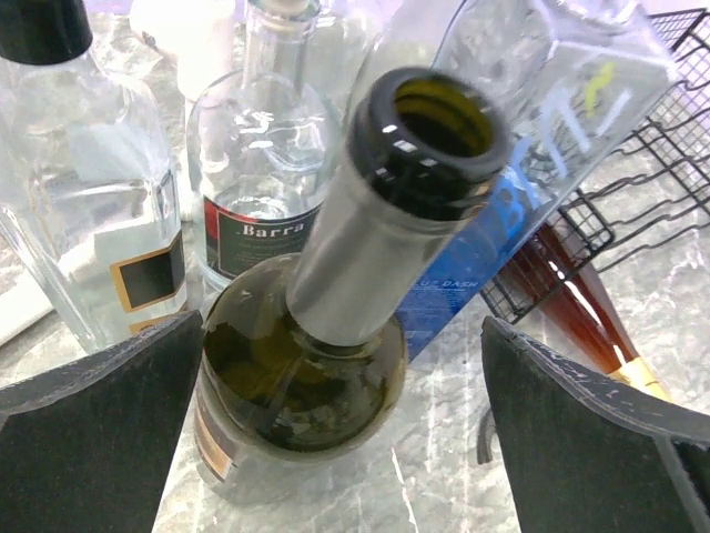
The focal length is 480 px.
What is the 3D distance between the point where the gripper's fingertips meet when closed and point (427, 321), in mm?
155

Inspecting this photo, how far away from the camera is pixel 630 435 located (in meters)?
0.07

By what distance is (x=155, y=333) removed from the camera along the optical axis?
0.395 ft

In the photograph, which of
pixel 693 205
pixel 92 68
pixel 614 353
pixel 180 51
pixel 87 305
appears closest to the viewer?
pixel 92 68

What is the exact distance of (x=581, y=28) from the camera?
14.6 centimetres

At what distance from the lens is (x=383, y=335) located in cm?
14.8

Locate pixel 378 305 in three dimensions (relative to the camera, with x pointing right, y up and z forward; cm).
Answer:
(0.6, -0.9, 11.3)

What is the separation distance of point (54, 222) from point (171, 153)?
2.03 inches

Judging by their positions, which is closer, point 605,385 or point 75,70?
point 605,385

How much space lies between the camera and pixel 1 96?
0.16m

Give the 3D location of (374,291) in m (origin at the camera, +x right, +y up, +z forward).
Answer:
(0.004, -0.006, 0.106)

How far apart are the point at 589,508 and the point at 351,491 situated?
0.27 meters

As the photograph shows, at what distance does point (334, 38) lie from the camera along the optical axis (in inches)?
13.61

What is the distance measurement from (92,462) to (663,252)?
0.58 metres

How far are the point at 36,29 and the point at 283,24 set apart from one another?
105 mm

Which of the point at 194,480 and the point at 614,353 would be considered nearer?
the point at 194,480

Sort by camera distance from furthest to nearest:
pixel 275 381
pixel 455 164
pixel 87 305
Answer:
pixel 87 305
pixel 275 381
pixel 455 164

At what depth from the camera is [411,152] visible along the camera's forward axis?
7.7 centimetres

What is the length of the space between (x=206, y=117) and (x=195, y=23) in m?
0.05

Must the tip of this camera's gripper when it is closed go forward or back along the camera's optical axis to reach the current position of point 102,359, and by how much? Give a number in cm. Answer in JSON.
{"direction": "back", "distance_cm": 4.7}

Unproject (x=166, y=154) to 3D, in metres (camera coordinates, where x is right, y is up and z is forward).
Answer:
(-0.076, 0.045, 0.195)

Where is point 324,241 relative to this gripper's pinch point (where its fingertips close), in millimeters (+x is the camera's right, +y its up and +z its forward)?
(-2, 24, -47)

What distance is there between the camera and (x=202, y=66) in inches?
11.11

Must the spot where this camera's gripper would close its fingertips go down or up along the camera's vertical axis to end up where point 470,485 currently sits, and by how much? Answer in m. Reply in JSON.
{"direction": "down", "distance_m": 0.139}

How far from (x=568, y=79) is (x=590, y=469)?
0.409 ft

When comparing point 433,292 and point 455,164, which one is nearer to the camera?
point 455,164

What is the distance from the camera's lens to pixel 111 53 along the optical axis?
47.4 centimetres
